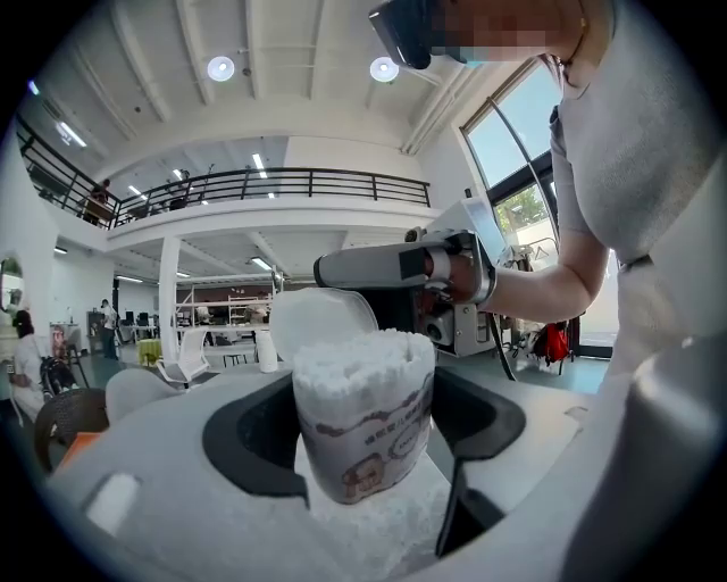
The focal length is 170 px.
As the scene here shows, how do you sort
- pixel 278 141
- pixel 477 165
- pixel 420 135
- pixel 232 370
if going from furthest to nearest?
pixel 278 141 > pixel 420 135 > pixel 477 165 > pixel 232 370

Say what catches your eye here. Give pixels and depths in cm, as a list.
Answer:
- container (366, 415): 10.1 cm

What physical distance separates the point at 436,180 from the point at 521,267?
8.893 feet

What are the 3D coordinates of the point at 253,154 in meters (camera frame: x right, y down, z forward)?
(-3.298, -3.885, 3.763)

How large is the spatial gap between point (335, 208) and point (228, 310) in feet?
21.07

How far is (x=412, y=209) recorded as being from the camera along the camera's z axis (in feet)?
10.15

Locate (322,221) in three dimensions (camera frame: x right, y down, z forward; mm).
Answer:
(-725, -1068, 2675)

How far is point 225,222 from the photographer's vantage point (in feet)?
7.35

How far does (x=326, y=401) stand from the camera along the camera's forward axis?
0.10 m

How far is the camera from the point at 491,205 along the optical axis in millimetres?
2432

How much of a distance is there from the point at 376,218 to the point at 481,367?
2868 mm

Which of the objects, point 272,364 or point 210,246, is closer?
point 272,364

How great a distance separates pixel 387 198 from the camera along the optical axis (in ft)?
10.78

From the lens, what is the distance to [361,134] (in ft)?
11.00

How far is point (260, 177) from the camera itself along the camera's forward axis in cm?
273.6

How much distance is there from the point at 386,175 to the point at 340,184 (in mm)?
1050

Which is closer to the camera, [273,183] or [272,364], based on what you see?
[272,364]

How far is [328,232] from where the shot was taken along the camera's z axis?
3.65m
